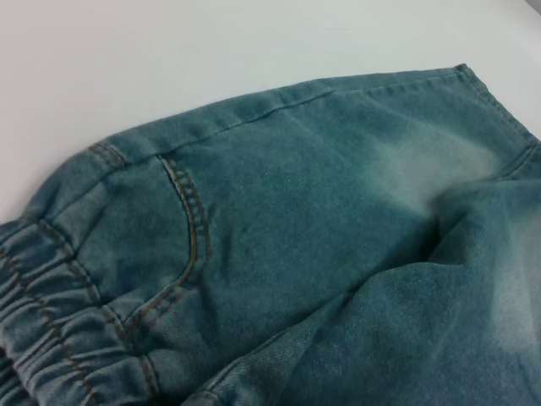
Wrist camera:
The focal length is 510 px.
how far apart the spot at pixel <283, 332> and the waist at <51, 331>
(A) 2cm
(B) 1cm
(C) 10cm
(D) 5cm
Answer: C
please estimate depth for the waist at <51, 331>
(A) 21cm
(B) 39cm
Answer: A
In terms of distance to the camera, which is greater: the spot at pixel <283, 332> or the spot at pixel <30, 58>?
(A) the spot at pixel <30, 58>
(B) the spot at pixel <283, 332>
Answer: A
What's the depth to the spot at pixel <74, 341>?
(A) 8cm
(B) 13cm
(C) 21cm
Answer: C
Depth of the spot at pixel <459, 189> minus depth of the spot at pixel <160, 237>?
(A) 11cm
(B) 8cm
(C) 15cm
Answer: A
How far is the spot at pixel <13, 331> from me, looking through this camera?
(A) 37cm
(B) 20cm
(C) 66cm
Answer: B
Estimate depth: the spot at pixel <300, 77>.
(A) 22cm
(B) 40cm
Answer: B
